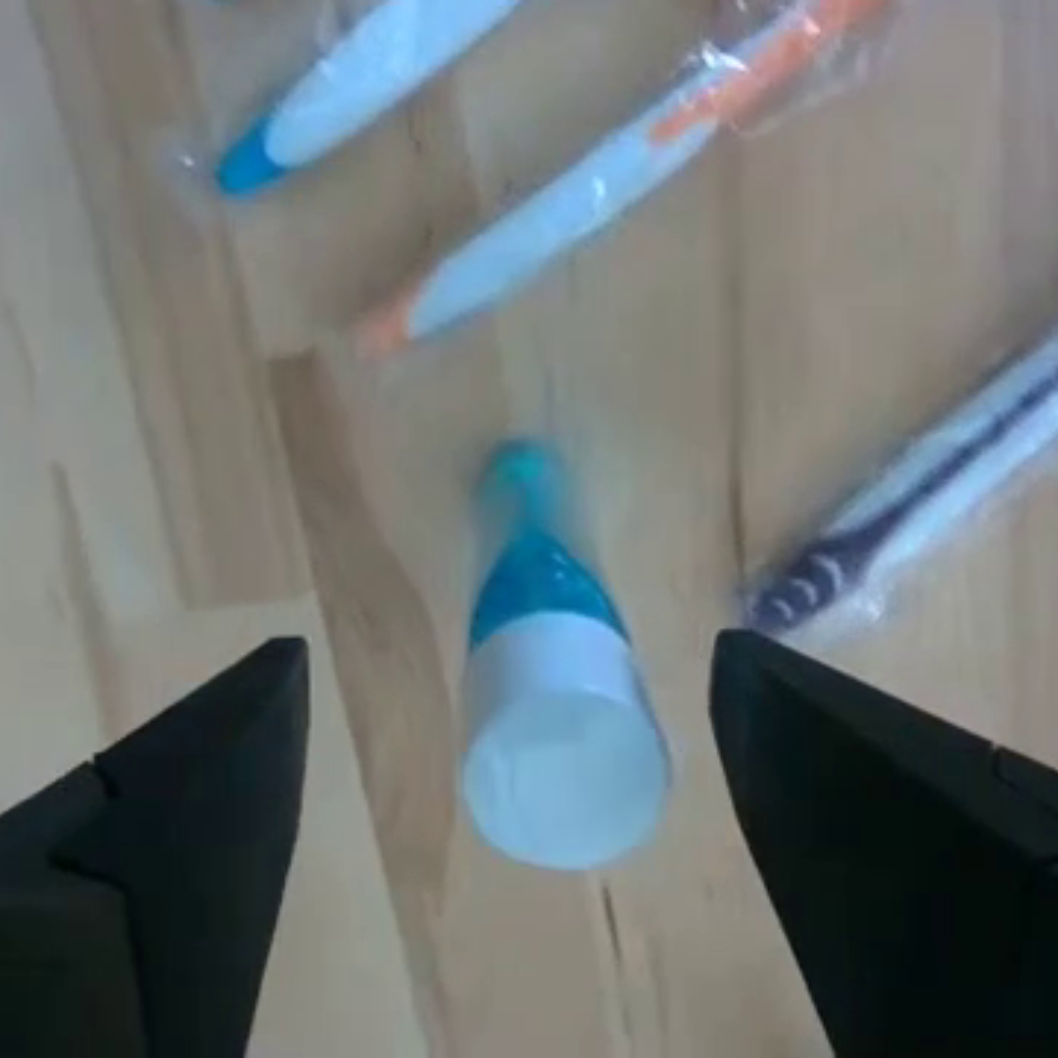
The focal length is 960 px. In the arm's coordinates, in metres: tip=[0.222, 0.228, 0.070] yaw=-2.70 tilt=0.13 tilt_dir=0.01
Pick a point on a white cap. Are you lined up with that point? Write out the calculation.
White cap: pixel (553, 721)
Spot straight below the gripper: (531, 680)
Gap right in the image ≈ 0.002 m
Gap up in the image ≈ 0.002 m
Image right, in the arm's axes = (cos(yaw), sin(yaw)) = (cos(-2.70), sin(-2.70)) = (-0.904, -0.427)
Image up, in the arm's axes = (-sin(yaw), cos(yaw)) = (0.427, -0.904)
Move = gap right × image right + gap up × image up = 0.002 × (-0.904, -0.427) + 0.002 × (0.427, -0.904) = (-0.001, -0.003) m
Goal = tip + move = (0.222, 0.228) + (-0.001, -0.003) = (0.221, 0.225) m
Distance to move = √((-0.001)² + (-0.003)²) = 0.003 m
Lined up (within 0.02 m)? 0.003 < 0.02, so yes
